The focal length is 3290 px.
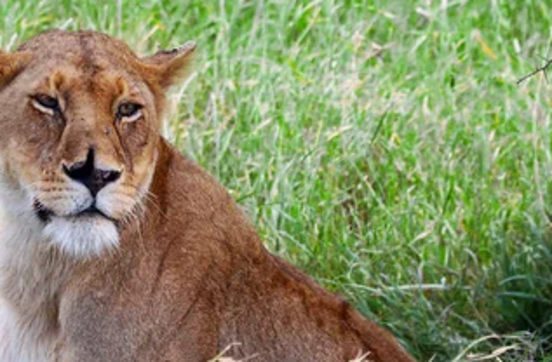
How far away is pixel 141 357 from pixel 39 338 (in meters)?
0.30

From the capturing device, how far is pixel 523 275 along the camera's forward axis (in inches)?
424

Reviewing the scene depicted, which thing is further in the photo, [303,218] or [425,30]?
[425,30]

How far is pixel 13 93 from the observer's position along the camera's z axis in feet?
24.6

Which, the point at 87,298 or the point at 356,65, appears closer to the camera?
the point at 87,298

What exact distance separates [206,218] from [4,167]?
2.01ft

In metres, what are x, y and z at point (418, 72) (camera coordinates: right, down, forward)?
(0.58, -0.44, 13.44)

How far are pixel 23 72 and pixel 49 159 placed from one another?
42cm

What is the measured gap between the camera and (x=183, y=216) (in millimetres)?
7822

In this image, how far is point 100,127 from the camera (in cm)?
729

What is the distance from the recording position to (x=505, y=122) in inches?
502

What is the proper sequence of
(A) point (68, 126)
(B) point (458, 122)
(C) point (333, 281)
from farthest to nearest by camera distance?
1. (B) point (458, 122)
2. (C) point (333, 281)
3. (A) point (68, 126)

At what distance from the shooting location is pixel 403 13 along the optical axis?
14.3 m

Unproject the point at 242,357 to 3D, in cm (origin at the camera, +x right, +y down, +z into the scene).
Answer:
(-8, 42, 776)

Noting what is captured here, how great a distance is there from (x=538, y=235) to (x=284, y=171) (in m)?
1.01

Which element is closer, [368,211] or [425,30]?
[368,211]

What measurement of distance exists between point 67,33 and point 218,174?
399 cm

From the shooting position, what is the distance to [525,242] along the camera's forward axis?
11.2 meters

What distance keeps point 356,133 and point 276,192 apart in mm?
943

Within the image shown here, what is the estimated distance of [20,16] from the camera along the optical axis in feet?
43.2

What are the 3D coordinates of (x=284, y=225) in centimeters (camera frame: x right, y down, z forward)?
(3, 15, 1115)

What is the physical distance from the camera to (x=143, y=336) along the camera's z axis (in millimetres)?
7488

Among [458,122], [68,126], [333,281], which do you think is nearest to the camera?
[68,126]
